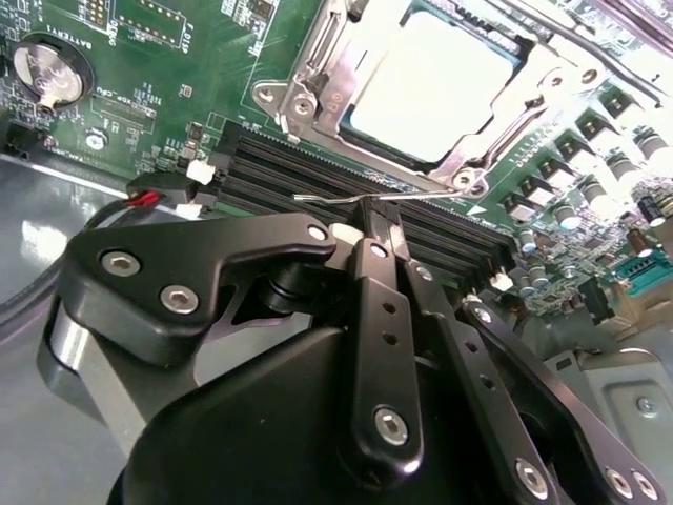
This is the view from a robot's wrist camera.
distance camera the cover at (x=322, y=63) The scene depth at the cover at (x=322, y=63) is 0.127 meters.
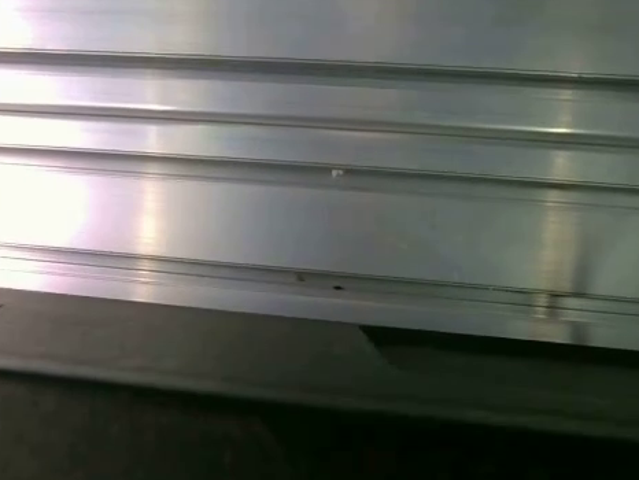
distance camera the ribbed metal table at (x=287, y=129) The scene depth at the ribbed metal table at (x=287, y=129) is 0.209 meters.
